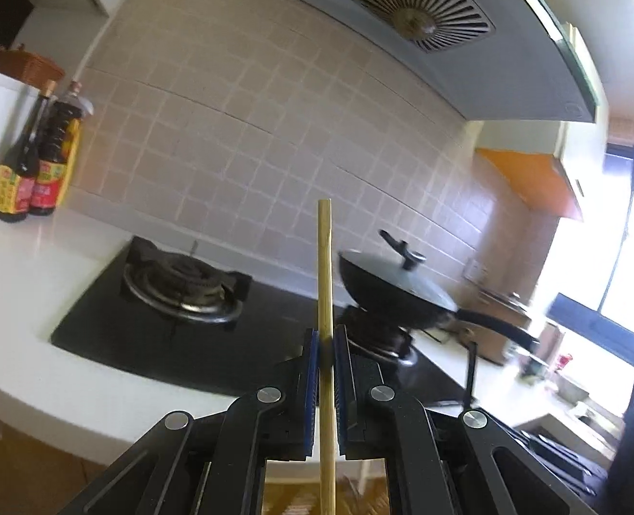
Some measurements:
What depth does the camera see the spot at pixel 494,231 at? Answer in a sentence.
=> From the viewpoint of this photo, the spot at pixel 494,231 is 1.107 m away.
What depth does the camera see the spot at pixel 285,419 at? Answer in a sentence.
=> From the viewpoint of this photo, the spot at pixel 285,419 is 0.071 m away.
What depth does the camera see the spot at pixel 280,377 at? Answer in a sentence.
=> From the viewpoint of this photo, the spot at pixel 280,377 is 0.089 m away.
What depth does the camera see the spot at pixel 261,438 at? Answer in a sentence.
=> From the viewpoint of this photo, the spot at pixel 261,438 is 0.064 m away.
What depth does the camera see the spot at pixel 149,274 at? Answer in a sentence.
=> From the viewpoint of this photo, the spot at pixel 149,274 is 0.429 m away.
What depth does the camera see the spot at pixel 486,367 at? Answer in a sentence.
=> From the viewpoint of this photo, the spot at pixel 486,367 is 0.810 m away.
